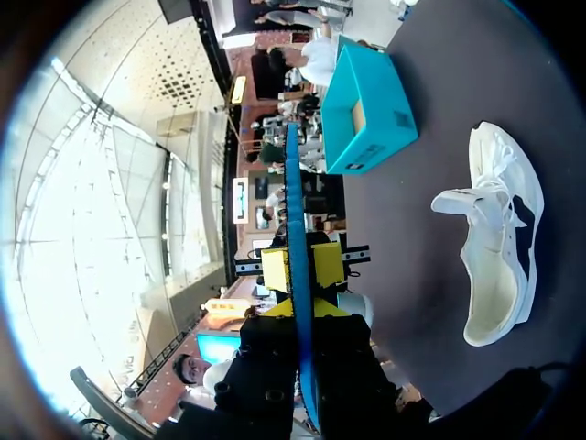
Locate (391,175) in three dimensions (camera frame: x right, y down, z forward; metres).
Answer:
(0.246, -0.143, 0.503)

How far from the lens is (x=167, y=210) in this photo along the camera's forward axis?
16.615ft

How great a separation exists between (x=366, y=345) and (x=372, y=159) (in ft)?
1.78

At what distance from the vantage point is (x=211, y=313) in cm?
440.2

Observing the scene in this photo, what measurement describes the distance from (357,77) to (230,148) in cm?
771.7

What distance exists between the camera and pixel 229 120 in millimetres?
6363

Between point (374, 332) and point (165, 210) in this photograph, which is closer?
point (374, 332)

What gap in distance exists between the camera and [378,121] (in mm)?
339

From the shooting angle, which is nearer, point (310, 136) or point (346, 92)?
point (346, 92)

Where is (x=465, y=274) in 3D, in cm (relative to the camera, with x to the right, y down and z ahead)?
(28.7, 8.8, 25.0)

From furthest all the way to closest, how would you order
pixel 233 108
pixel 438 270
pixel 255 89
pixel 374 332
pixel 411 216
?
pixel 233 108 > pixel 255 89 > pixel 374 332 > pixel 411 216 > pixel 438 270

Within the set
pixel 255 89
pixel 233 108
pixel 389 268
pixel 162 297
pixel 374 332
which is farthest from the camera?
pixel 233 108

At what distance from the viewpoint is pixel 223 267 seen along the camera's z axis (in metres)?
6.97

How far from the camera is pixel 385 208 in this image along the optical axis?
55.7 centimetres

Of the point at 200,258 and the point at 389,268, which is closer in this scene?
the point at 389,268

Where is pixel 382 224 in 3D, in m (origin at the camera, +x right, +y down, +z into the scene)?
(0.243, -0.004, 0.579)

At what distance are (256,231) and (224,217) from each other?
1.42m

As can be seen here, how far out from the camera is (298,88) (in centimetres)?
491.6

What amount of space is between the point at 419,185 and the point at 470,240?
10.24 inches

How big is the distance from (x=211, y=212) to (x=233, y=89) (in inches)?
174.89

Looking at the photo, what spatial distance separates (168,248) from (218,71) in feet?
19.57

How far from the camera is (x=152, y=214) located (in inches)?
175.01

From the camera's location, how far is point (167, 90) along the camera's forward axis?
3693mm
